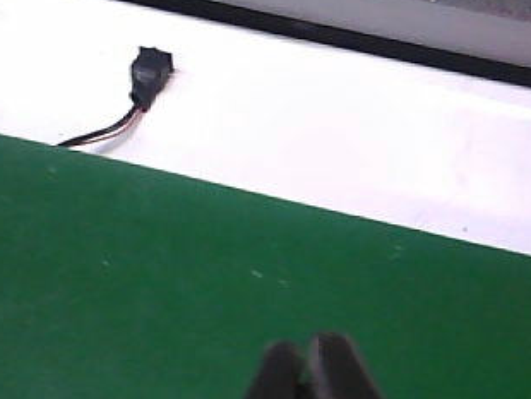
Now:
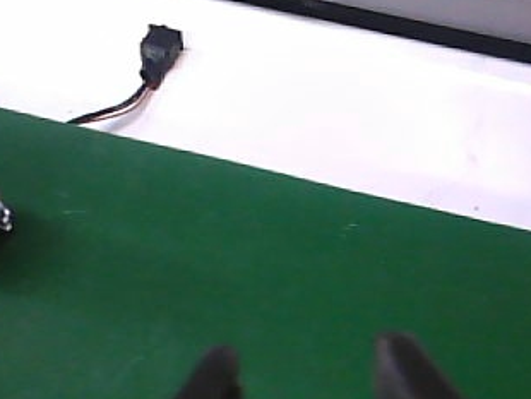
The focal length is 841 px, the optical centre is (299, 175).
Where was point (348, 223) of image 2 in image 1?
[336, 245]
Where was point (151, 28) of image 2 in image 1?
[141, 50]
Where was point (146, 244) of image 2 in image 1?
[134, 267]
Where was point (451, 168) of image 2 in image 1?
[440, 189]
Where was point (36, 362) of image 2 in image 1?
[23, 387]
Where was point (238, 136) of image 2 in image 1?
[228, 157]
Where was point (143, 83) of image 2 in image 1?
[133, 105]
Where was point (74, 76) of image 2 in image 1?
[64, 98]
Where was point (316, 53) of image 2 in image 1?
[305, 75]
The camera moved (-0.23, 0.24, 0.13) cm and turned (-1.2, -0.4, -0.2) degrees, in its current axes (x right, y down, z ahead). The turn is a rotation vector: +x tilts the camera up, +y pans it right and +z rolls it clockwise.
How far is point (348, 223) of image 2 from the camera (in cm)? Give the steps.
Match in image 1: (336, 245)
Lens distortion: small
Corrected for the turn = (336, 245) rotated by (1.2, 0.4, 0.2) degrees = (342, 227)
Parallax in x = 342 - 348 = -6 px, too small to triangulate
Estimated depth ≈ 35.2 cm
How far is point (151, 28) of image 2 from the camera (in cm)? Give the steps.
Match in image 1: (141, 50)
Lens distortion: small
Corrected for the turn = (141, 50) rotated by (1.2, 0.4, 0.2) degrees = (147, 32)
Parallax in x = 147 - 151 = -4 px, too small to triangulate
Estimated depth ≈ 50.2 cm
